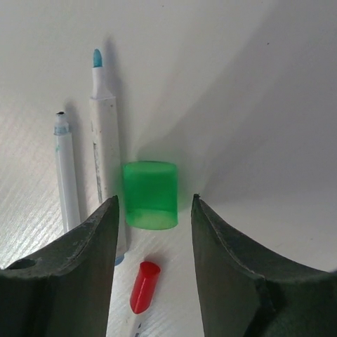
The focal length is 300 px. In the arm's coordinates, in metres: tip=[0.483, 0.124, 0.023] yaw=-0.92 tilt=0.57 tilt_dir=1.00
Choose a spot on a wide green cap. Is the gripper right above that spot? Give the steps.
Wide green cap: pixel (150, 194)
Going straight down, the gripper lands at: (155, 202)
Error right in the image ≈ -0.001 m
Error up in the image ≈ 0.005 m
Image right, in the arm's axes = (cos(yaw), sin(yaw)) = (cos(-0.92), sin(-0.92)) = (0.606, -0.796)
Image up, in the arm's axes = (-sin(yaw), cos(yaw)) = (0.796, 0.606)
Move = error right × image right + error up × image up = -0.001 × (0.606, -0.796) + 0.005 × (0.796, 0.606) = (0.003, 0.004) m
New position = tip + move = (0.483, 0.124) + (0.003, 0.004) = (0.486, 0.128) m
Distance to move = √(0.003² + 0.004²) = 0.005 m
Lined up (within 0.02 m)? 0.005 < 0.02, so yes
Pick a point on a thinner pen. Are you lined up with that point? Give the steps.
Thinner pen: pixel (65, 176)
Going straight down, the gripper lands at: (155, 202)
Error right in the image ≈ -0.048 m
Error up in the image ≈ 0.009 m
Image right, in the arm's axes = (cos(yaw), sin(yaw)) = (cos(-0.92), sin(-0.92)) = (0.606, -0.796)
Image up, in the arm's axes = (-sin(yaw), cos(yaw)) = (0.796, 0.606)
Move = error right × image right + error up × image up = -0.048 × (0.606, -0.796) + 0.009 × (0.796, 0.606) = (-0.022, 0.044) m
New position = tip + move = (0.483, 0.124) + (-0.022, 0.044) = (0.461, 0.168) m
Distance to move = √((-0.022)² + 0.044²) = 0.049 m
Lined up (within 0.02 m)? 0.049 ≥ 0.02, so no
